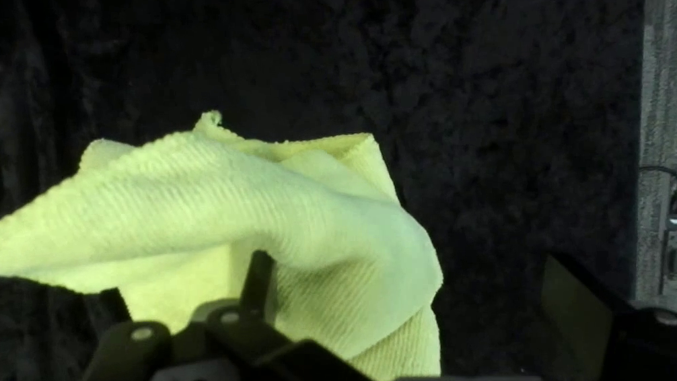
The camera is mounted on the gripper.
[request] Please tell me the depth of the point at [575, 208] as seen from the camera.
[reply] 230 mm or so.
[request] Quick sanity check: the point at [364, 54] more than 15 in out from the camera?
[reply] no
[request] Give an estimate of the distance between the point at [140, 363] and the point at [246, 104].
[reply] About 140 mm apart.
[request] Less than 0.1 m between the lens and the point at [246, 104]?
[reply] no
